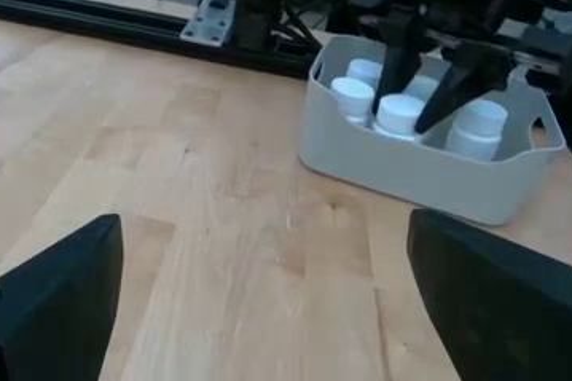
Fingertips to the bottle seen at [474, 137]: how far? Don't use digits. thirty-seven centimetres
